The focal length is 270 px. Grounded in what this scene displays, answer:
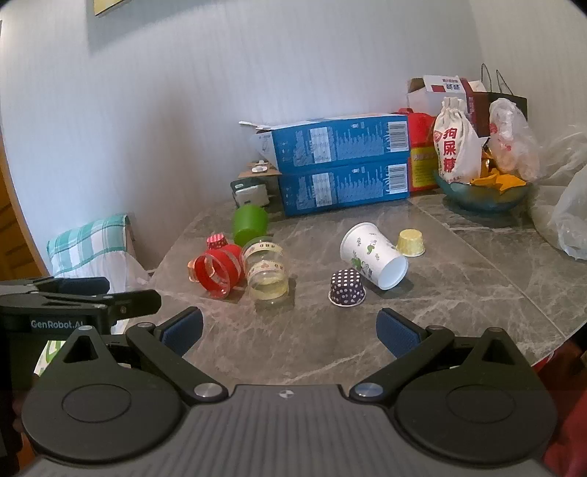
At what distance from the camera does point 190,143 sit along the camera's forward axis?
0.767 m

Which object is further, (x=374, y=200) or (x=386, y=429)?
(x=374, y=200)

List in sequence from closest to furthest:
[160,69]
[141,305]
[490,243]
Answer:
1. [141,305]
2. [490,243]
3. [160,69]

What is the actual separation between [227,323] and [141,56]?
2.759 feet

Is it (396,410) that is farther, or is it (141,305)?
(141,305)

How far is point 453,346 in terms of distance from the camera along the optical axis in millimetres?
76

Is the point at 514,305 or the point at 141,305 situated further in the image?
the point at 514,305

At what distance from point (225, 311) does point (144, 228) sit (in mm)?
682

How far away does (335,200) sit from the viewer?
61.0 cm

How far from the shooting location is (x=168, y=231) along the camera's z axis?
88.6 centimetres

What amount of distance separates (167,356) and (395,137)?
0.610m

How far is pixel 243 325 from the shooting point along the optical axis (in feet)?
1.091

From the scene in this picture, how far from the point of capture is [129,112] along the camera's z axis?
696 mm

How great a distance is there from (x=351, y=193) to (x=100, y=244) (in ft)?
2.629

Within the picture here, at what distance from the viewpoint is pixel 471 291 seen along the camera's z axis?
29.3 cm

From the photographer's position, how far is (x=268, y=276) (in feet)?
1.131

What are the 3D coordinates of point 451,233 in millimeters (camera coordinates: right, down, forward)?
(288, -18, 428)

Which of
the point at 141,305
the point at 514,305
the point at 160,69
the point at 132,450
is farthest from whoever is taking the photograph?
the point at 160,69

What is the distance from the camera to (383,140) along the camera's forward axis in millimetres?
547

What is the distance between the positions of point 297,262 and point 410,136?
39.2cm

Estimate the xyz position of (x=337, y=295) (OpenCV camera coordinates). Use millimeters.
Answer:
(59, 63, 329)

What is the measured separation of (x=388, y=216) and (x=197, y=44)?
0.729 m

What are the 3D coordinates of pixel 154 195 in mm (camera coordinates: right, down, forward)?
(-452, -162, 828)
